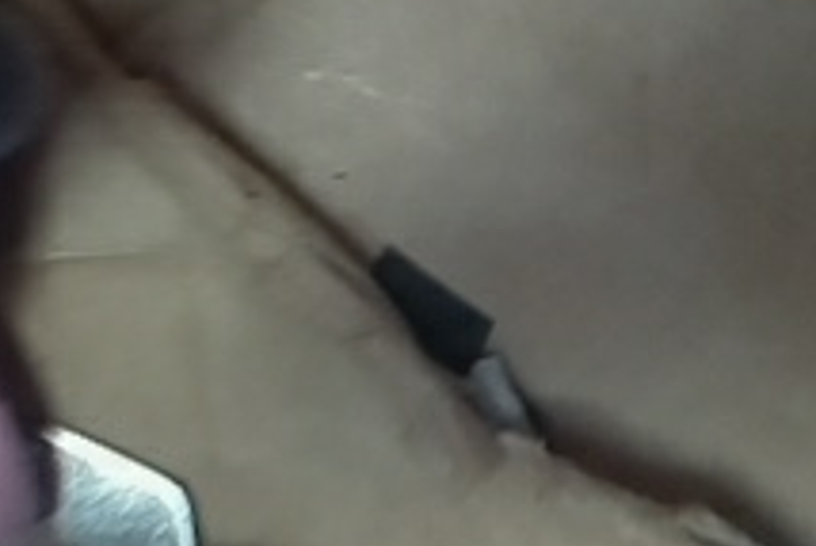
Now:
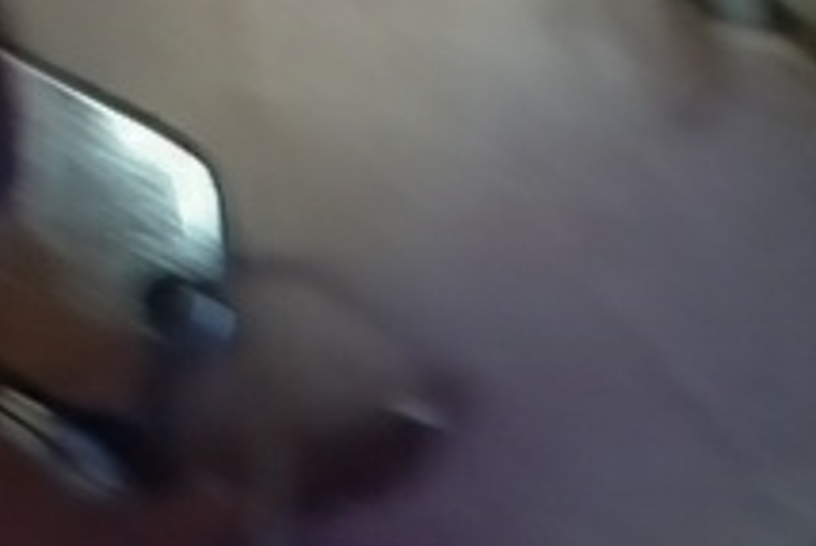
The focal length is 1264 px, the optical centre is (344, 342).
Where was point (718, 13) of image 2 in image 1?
[495, 423]
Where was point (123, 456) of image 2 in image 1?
out of view
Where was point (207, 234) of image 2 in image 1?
[185, 534]
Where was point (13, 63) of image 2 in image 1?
[60, 433]
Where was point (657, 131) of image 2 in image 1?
[468, 485]
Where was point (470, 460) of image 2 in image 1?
out of view
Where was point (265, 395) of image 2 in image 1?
out of view
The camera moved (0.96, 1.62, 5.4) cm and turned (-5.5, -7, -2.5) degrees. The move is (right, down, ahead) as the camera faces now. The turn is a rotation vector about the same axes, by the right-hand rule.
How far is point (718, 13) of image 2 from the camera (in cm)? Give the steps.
Match in image 1: (495, 423)
Lens distortion: small
Without the rotation = (495, 423) rotated by (5.5, 7, 2.5) degrees = (653, 312)
Shift in y = 312 - 13 = 299 px
Pixels from centre = 312 - 342 = -30 px
Depth = (focal length * move down - pixels from centre * move ahead) / shift = (1264 * 1.62 - (-30) * 5.4) / 299 = (2047.68 - (-162)) / 299 = 2209.68 / 299 = 7.4 cm
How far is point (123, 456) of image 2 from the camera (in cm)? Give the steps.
Match in image 1: out of view, so can't triangulate
Estimated depth ≈ 10.3 cm
